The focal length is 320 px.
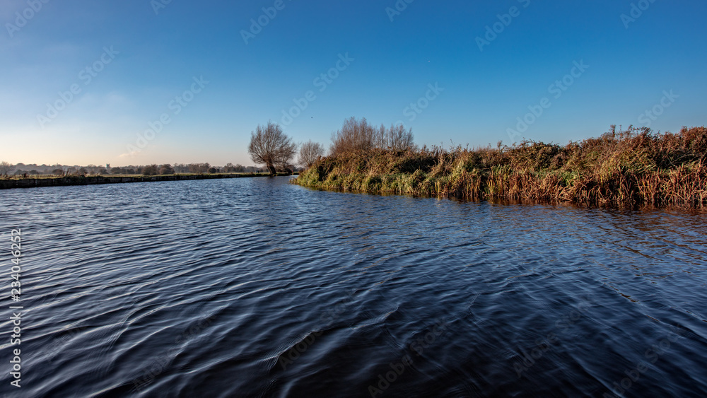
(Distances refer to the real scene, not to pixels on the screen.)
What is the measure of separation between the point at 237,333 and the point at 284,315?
628 mm

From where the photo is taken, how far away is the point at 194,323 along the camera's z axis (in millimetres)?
3881

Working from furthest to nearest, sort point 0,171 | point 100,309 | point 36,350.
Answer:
point 0,171, point 100,309, point 36,350

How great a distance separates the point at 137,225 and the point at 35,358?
870 centimetres

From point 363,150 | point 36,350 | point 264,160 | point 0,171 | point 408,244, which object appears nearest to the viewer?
point 36,350

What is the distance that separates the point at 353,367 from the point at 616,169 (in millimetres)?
17185

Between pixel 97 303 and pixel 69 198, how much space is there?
77.4ft

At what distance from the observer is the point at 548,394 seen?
2652 millimetres

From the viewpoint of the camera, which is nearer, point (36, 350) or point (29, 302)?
point (36, 350)

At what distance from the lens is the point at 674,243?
295 inches

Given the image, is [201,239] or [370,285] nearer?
[370,285]

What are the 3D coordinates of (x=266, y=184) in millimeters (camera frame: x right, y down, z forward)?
(-11382, -1843, 41062)

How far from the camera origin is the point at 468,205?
15.6 meters

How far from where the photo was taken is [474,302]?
4.45 metres

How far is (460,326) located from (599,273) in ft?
11.7

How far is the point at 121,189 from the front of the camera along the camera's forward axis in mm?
33531

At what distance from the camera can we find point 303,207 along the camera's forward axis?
16.1 m

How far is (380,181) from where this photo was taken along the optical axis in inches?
1024

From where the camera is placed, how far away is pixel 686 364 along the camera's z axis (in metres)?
3.02

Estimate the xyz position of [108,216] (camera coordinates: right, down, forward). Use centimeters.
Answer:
(-998, 72, 1283)

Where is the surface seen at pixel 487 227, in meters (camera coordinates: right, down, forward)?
(4.20, 0.91, 9.88)

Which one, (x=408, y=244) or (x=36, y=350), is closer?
(x=36, y=350)

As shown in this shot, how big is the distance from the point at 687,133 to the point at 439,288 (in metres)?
23.3
